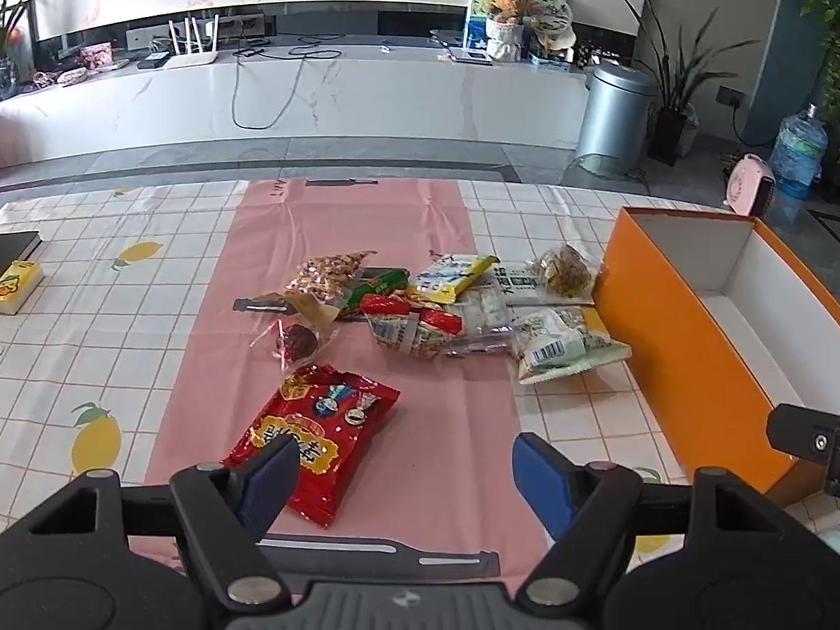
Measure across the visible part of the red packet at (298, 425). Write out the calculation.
True size ~ 8.4 cm
Edge pixels: (263, 407), (362, 460)
Size in the image = sqrt((362 - 263)**2 + (460 - 407)**2) = 112 px
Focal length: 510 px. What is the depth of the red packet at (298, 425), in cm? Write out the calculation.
Depth = focal length * true size / size in the image = 510 * 8.4 / 112 = 38.2 cm
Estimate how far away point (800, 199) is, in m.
1.91
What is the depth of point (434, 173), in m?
1.61
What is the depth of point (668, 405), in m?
0.39
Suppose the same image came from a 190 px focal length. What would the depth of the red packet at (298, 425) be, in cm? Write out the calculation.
Depth = focal length * true size / size in the image = 190 * 8.4 / 112 = 14.2 cm
